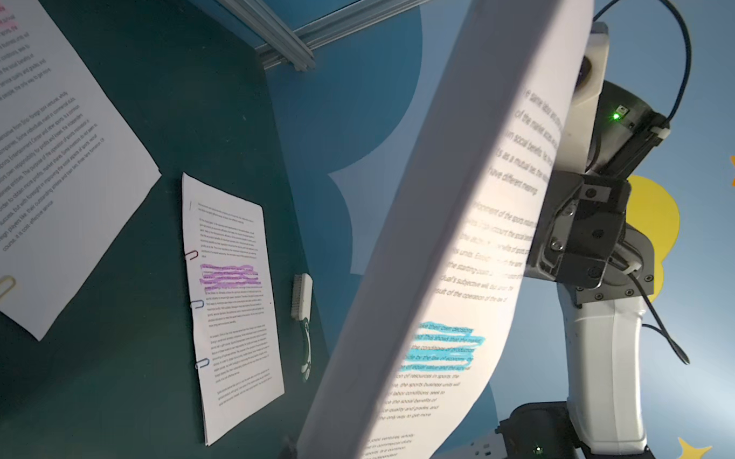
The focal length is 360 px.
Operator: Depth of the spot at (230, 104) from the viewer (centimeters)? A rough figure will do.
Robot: About 56 centimeters.
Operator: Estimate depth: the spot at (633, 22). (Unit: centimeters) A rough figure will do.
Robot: Roughly 67 centimeters from the viewpoint.
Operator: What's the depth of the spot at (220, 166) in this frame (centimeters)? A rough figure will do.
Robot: About 50 centimeters from the camera.
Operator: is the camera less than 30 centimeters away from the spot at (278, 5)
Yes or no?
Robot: No.
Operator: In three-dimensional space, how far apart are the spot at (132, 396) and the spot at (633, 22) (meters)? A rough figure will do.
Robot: roughly 0.87 meters
